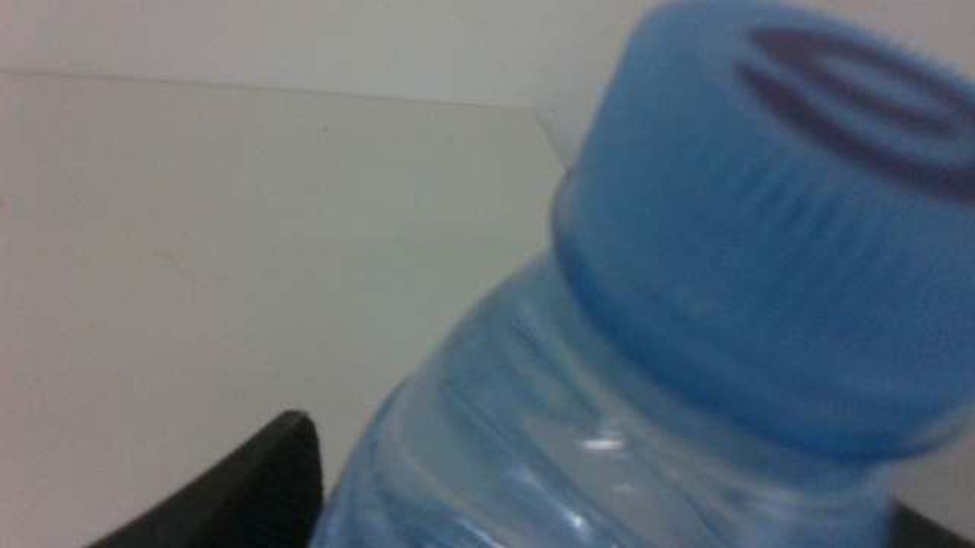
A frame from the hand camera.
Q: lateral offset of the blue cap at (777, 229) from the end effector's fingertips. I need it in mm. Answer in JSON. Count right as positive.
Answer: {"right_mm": 118}
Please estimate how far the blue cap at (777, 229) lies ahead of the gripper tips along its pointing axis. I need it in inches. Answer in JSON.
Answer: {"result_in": 7.3}
